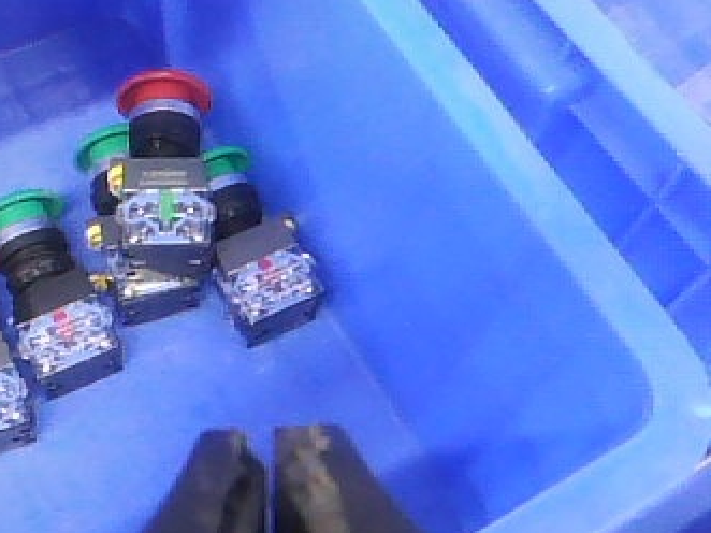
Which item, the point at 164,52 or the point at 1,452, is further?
the point at 164,52

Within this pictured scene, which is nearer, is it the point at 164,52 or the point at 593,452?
the point at 593,452

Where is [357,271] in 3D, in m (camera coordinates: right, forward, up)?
(0.001, 0.401, -0.002)

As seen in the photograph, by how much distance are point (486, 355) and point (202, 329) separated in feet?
0.447

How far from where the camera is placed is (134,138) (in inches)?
16.04

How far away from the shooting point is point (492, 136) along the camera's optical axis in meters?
0.299

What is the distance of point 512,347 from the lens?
32.5cm

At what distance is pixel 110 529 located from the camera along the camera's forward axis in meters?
0.390

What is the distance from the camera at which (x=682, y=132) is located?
1.020 feet

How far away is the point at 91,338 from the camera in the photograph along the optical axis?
0.392 meters

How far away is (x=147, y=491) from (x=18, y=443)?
0.052m

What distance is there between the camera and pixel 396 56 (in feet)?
1.022

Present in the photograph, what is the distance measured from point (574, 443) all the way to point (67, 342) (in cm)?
18.8

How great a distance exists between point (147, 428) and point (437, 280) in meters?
0.137

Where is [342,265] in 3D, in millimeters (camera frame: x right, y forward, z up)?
(-5, 411, 0)

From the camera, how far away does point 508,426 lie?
35.0cm

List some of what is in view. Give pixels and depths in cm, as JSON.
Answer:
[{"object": "buttons", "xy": [67, 336], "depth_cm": 39.0}]
